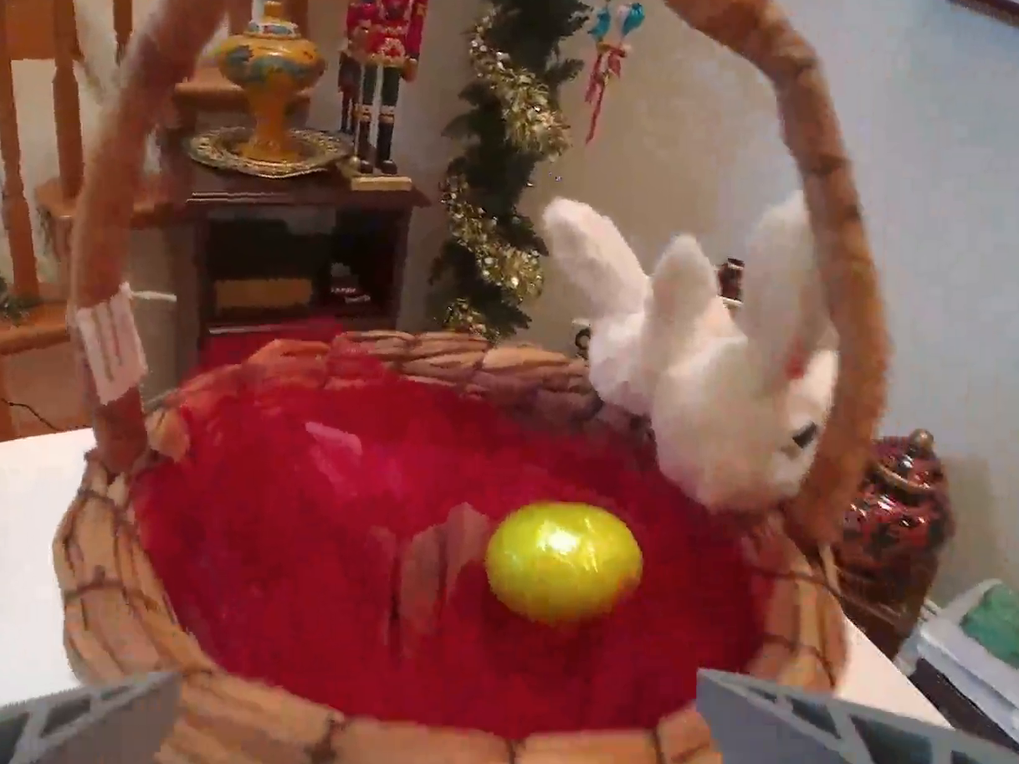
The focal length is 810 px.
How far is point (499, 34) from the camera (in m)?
1.129
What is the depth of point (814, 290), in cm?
20.4
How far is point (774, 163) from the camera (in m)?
1.306
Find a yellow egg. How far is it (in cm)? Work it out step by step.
Location: (562, 560)
Edge pixels: (485, 563), (642, 563)
Span in the image = 642 − 485 = 157 px
Real span ≈ 4.4 cm
Depth = focal length × real span ÷ span in the image = 810 × 4.4 ÷ 157 = 22.7 cm
